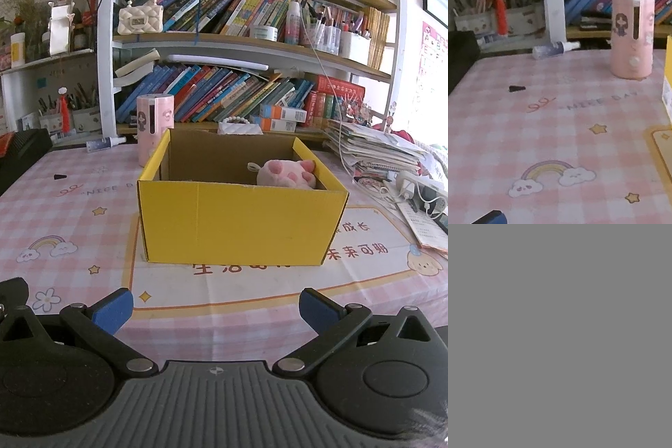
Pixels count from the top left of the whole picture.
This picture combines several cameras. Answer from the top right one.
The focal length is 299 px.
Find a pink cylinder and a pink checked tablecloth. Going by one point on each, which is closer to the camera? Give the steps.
Pink cylinder: at (632, 35), depth ≈ 54.2 cm
Pink checked tablecloth: at (531, 145), depth ≈ 41.8 cm
Depths: 41.8 < 54.2
Closer: pink checked tablecloth
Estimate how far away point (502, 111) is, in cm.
49.8
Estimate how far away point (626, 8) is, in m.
0.517
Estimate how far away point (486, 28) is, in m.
0.830
